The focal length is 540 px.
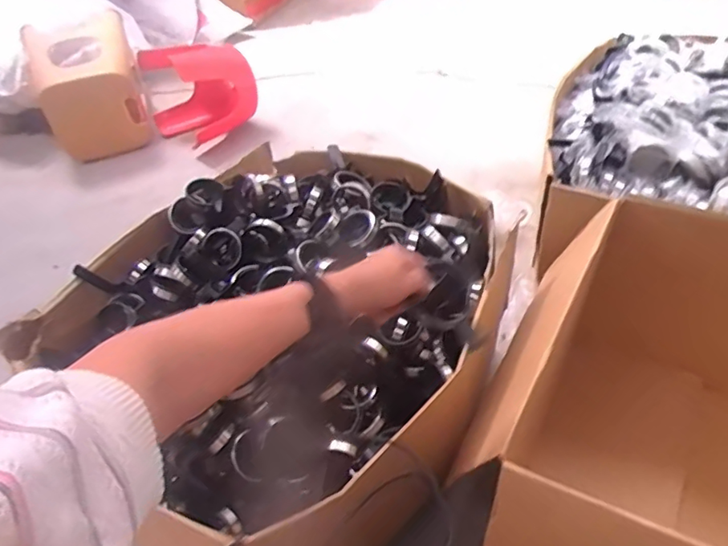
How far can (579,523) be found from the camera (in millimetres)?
542

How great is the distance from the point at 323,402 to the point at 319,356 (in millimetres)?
68

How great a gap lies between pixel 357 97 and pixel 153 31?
951 mm

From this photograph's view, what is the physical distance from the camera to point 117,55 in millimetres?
1719

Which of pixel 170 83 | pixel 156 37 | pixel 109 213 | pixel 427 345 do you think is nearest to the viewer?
pixel 427 345

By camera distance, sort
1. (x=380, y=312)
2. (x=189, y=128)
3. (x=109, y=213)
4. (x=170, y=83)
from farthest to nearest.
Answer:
(x=170, y=83) > (x=189, y=128) > (x=109, y=213) > (x=380, y=312)

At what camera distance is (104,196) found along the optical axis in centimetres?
160.6

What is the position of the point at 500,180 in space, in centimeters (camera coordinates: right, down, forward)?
(39.0, -26.5, 153.7)

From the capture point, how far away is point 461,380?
0.654 m

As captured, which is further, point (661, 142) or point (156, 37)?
point (156, 37)

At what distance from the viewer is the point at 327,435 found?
77.4 centimetres

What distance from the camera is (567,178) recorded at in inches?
35.22

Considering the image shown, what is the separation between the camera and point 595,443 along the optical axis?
101.5 centimetres

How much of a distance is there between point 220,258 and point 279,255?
140 mm

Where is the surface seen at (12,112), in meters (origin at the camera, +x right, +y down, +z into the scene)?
(-1.208, -0.552, 1.844)

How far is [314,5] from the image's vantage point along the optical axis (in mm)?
2507

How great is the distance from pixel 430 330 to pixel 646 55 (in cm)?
75.9

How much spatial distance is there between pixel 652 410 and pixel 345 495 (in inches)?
27.71

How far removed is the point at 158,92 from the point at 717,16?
2.228 m

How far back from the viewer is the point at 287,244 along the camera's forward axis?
2.828 feet

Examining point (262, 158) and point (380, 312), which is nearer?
point (380, 312)

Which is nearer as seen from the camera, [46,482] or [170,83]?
[46,482]

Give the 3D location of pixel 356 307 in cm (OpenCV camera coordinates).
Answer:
(-0.7, 3.4, 52.0)
